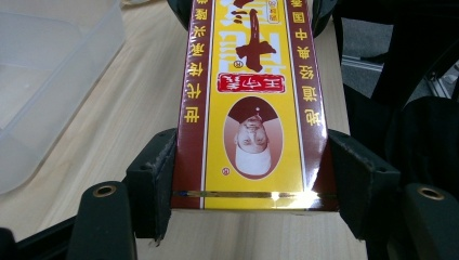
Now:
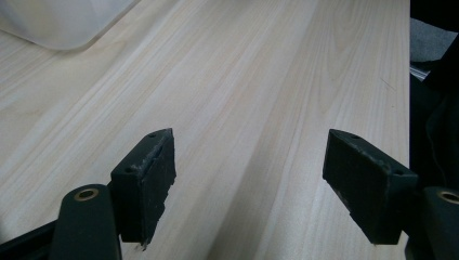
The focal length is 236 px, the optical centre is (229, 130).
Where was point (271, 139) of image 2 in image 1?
[228, 233]
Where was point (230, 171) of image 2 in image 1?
out of view
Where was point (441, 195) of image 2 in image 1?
on the gripper
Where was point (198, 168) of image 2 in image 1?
out of view
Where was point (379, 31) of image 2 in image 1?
hidden
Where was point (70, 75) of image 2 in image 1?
[15, 217]
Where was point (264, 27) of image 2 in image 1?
hidden
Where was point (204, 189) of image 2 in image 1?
out of view
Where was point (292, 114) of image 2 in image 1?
hidden
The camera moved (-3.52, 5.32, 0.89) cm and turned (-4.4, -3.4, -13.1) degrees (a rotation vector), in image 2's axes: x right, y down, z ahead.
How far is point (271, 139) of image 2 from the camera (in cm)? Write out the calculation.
In image 1: (228, 233)
Lens distortion: small
With the camera's turn undone = (228, 233) rotated by (4.4, 3.4, 13.1) degrees = (221, 211)
Parallax in y = 211 - 139 = 72 px
Pixels from centre = 211 - 130 = 81 px
Depth = (focal length · move down - pixels from centre · move ahead) / parallax = (236 · 5.32 - 81 · 0.89) / 72 = (1255.52 - 72.09) / 72 = 1183.43 / 72 = 16.4 cm
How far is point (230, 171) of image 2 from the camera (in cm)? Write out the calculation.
In image 1: out of view, so can't triangulate
Depth ≈ 14.7 cm
